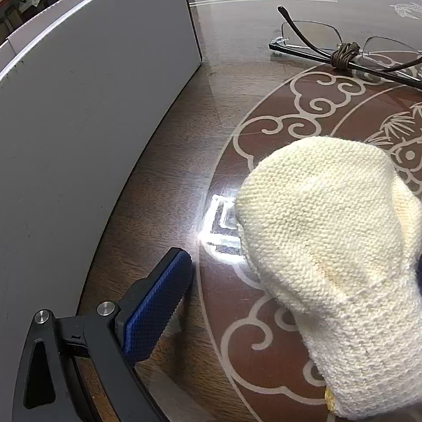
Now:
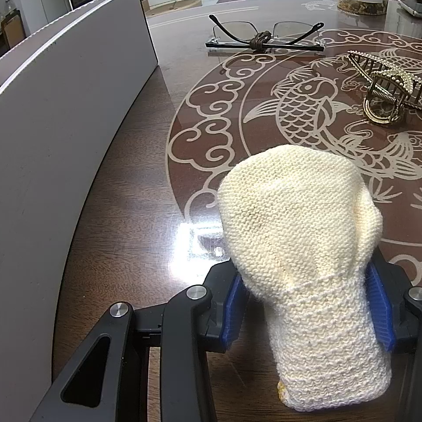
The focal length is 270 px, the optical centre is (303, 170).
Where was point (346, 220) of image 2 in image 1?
moved
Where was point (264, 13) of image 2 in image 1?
[345, 9]
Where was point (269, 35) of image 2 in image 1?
[356, 50]
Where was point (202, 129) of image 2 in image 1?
hidden
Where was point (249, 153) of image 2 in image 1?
hidden
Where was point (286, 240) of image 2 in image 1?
moved
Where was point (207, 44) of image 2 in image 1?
[271, 45]
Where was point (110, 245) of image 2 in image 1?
hidden
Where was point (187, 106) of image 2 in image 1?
[235, 151]
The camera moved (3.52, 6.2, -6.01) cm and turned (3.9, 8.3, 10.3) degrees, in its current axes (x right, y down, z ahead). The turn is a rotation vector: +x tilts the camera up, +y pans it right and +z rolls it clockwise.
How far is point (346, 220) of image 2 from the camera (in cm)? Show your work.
Match in image 1: it moved, so can't triangulate
Depth ≈ 9.6 cm
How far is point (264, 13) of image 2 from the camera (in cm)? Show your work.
Match in image 1: (345, 9)
Lens distortion: too large to triangulate
Depth ≈ 36.3 cm
